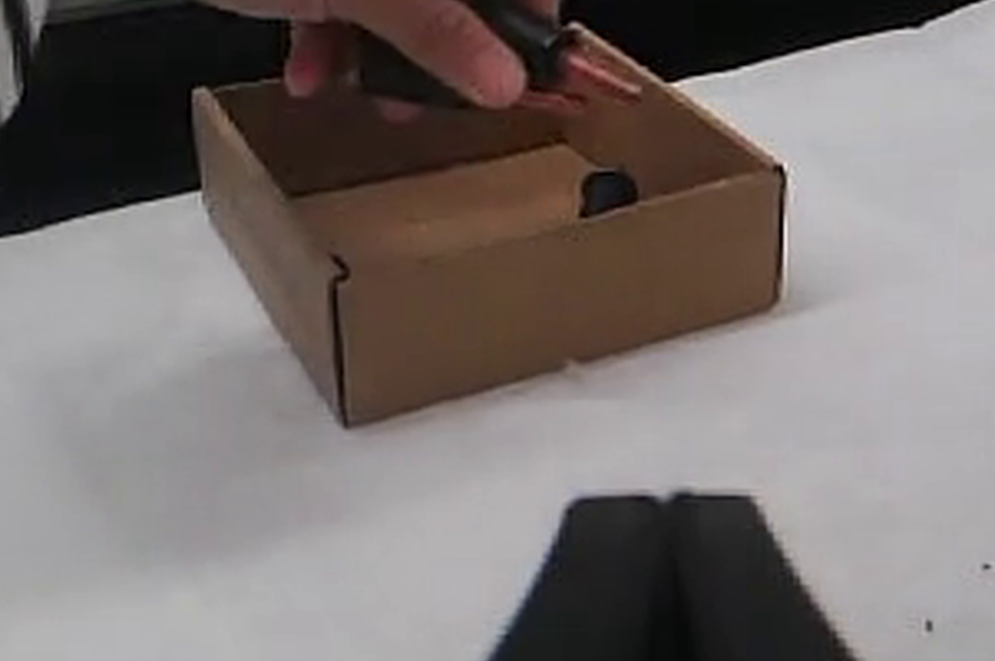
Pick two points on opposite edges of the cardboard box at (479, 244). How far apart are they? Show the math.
Physical size ≈ 17.9 cm
Edges: (235, 258), (780, 229)
Size in pixels = √((780 - 235)² + (258 - 229)²) = 546 px
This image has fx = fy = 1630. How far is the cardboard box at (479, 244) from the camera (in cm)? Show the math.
Distance from the camera = focal length × physical size / size in pixels = 1630 × 17.9 / 546 = 53.4 cm
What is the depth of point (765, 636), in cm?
9.3
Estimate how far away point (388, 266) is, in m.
0.452
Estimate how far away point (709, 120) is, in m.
0.550
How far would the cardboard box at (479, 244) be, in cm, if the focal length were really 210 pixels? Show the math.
Distance from the camera = focal length × physical size / size in pixels = 210 × 17.9 / 546 = 6.9 cm
